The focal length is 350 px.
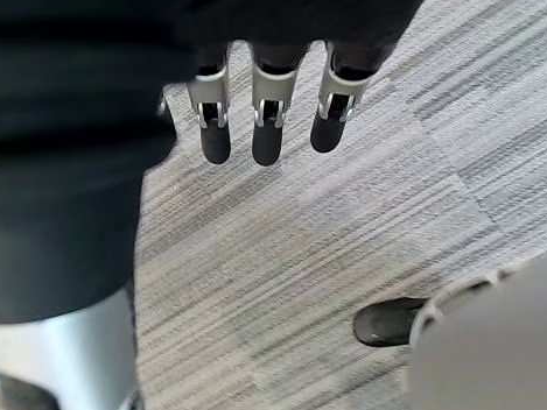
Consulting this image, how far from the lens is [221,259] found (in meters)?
0.60

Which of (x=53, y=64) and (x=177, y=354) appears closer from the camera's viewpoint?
(x=53, y=64)

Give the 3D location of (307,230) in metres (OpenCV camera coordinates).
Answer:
(0.055, 0.043, 0.590)

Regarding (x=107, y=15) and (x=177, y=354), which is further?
(x=177, y=354)

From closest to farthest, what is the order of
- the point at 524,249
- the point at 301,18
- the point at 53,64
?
the point at 53,64 → the point at 301,18 → the point at 524,249

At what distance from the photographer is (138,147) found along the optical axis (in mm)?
57

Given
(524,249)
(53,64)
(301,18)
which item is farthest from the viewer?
(524,249)

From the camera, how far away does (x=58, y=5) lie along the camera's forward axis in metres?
0.05

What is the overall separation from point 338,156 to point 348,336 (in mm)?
292

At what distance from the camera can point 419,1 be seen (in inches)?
3.29

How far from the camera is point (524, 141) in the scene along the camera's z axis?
56.7 cm

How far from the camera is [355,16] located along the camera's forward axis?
0.258 ft

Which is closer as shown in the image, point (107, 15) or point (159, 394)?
point (107, 15)

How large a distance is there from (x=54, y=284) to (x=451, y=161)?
611 millimetres

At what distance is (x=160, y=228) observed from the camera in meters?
0.64

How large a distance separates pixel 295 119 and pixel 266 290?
0.990 feet

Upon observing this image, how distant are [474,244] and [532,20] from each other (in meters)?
0.37

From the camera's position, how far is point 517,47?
0.60 meters

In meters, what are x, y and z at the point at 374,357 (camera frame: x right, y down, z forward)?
(0.153, 0.230, 0.524)

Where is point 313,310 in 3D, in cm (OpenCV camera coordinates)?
(6.3, 17.0, 55.6)

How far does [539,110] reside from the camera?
0.57 m

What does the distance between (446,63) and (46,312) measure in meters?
0.69

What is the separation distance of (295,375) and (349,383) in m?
0.08
